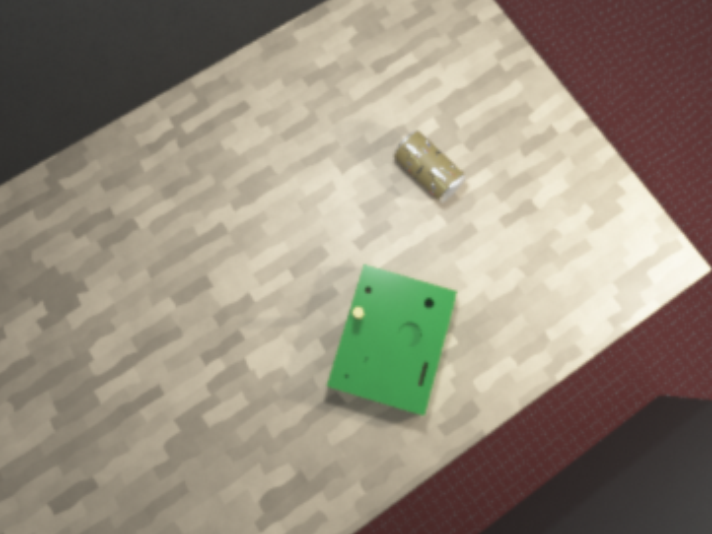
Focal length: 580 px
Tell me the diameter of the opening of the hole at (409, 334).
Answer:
Approximately 0.04 meters
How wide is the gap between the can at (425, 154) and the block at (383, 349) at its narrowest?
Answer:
Approximately 0.14 meters
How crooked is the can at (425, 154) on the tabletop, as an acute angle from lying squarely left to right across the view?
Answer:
Approximately 46 deg
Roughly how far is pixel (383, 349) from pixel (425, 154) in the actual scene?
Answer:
Approximately 0.33 meters
